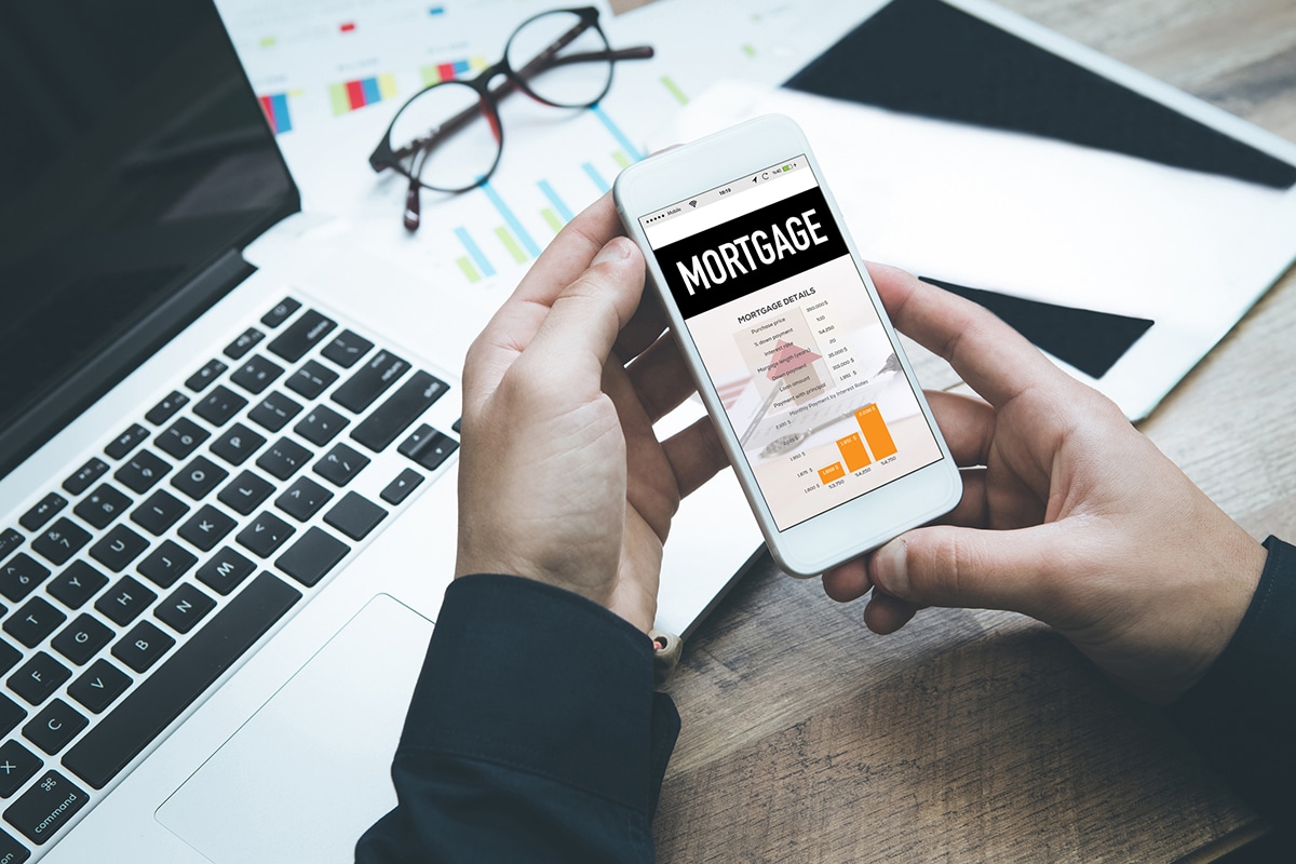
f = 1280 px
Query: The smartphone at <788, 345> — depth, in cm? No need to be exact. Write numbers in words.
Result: Thirty-nine centimetres
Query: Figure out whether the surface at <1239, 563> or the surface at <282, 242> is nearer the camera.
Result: The surface at <1239, 563>
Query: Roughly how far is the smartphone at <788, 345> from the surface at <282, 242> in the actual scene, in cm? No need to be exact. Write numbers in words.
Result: Twenty centimetres
